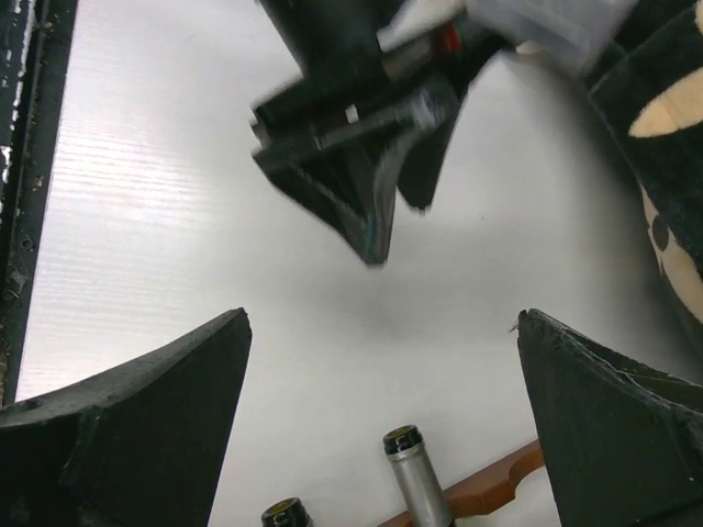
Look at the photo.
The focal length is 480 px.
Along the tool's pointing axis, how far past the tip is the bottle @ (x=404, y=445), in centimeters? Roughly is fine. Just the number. 3
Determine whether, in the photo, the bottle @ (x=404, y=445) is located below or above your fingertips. below
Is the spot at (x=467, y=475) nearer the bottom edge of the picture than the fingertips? yes
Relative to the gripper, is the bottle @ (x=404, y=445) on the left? no
